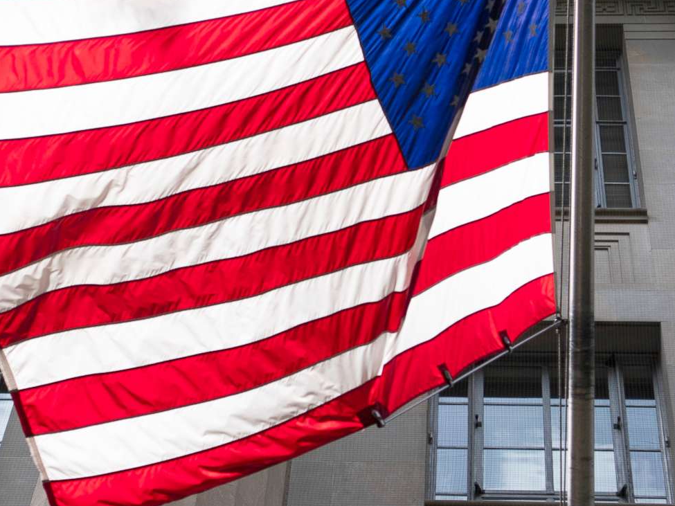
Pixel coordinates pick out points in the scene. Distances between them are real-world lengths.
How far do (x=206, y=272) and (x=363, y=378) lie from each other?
1114mm

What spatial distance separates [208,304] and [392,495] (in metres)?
5.24

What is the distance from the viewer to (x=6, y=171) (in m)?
8.26

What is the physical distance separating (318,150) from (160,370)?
5.10 ft

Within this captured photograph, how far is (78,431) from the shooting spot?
7602 millimetres

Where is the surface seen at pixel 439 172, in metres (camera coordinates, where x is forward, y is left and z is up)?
(8.09, -0.57, 0.46)

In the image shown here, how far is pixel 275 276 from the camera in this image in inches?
311

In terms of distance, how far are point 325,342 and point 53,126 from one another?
2.15 meters

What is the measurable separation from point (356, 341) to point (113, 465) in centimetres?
143

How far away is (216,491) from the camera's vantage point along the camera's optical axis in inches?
381

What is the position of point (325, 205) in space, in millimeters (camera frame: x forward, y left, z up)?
(8054, 67, 264)

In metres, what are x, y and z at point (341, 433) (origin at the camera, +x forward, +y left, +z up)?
(7.50, -0.02, -0.94)

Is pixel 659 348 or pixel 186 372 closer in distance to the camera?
pixel 186 372

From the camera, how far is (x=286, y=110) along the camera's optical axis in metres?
8.37

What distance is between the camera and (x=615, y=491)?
42.2 feet

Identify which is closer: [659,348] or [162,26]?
[162,26]

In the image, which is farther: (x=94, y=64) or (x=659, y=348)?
(x=659, y=348)

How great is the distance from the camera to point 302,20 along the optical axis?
857 centimetres

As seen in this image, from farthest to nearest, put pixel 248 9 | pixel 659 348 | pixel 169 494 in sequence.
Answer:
pixel 659 348, pixel 248 9, pixel 169 494

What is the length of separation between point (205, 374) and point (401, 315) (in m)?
1.10

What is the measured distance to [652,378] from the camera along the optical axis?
14.0 metres

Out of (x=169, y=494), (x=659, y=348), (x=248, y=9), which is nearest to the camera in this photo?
(x=169, y=494)

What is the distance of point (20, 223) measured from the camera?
8.13m
